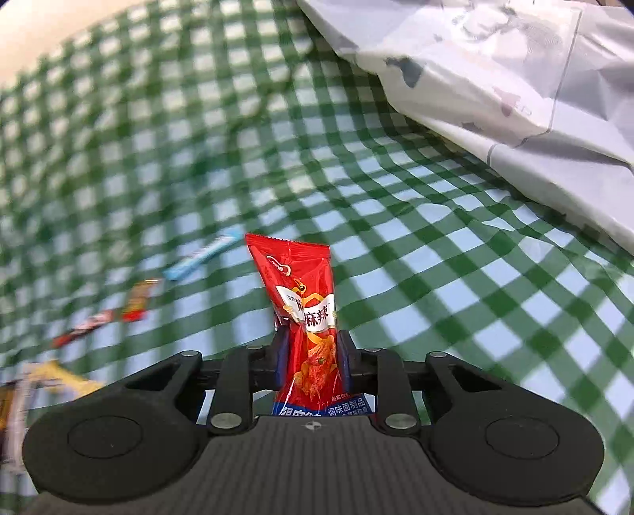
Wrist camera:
- pixel [425, 279] range from camera (metres): 0.253
- pixel [338, 238] depth from viewpoint (metres): 0.324
- excess range of pixel [212, 231] relative to pixel [298, 298] (metres): 0.256
